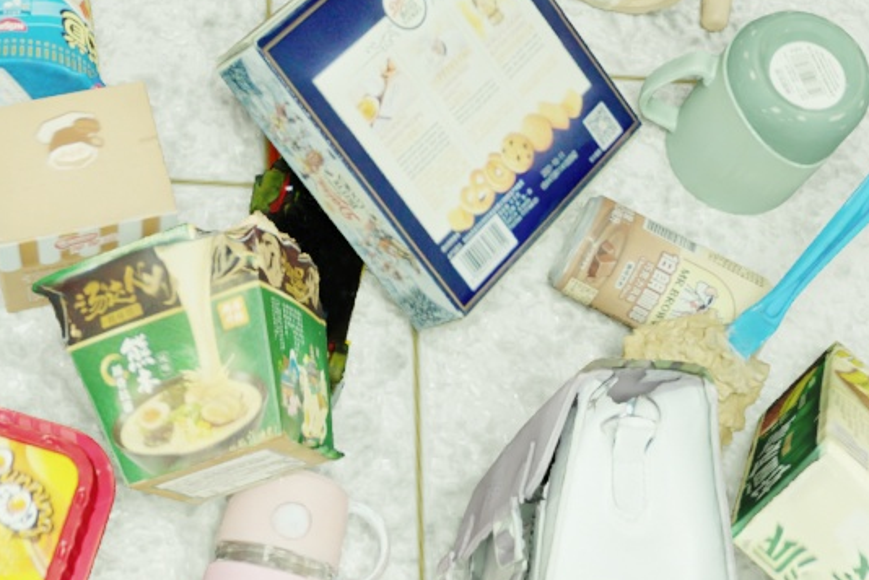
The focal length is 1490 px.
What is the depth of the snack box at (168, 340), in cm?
70.4
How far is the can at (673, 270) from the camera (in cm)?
81.8
